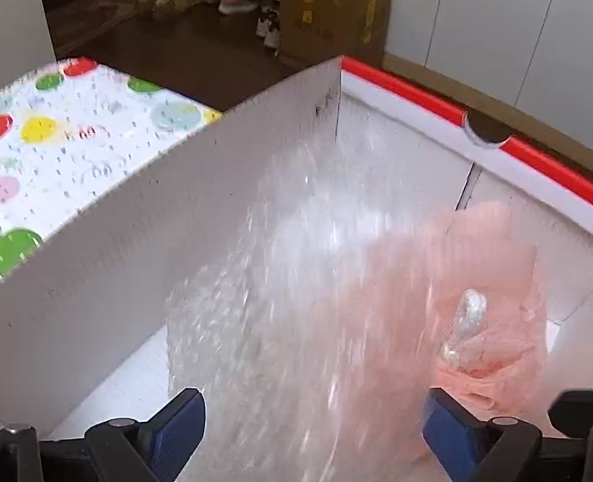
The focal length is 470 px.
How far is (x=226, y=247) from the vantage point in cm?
28.0

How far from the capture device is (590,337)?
0.678 ft

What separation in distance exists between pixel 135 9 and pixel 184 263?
257.3cm

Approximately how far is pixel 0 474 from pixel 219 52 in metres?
2.17

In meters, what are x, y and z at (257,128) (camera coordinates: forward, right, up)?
(0.255, -0.021, 0.061)

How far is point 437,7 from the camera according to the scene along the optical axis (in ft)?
5.22

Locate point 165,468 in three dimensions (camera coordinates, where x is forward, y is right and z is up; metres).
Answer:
(0.104, -0.033, -0.055)

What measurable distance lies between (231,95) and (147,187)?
165.7 centimetres

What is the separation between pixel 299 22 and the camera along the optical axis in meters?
1.71

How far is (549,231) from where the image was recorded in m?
0.24

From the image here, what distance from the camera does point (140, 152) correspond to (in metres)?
0.38

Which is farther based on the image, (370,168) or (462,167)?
(370,168)

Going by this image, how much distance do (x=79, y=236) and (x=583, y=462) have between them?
7.63 inches

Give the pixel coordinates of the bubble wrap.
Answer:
(293, 317)

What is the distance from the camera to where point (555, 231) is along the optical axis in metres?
0.24

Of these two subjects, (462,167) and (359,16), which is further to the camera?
(359,16)

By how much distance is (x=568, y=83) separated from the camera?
4.727ft

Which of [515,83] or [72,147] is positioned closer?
[72,147]
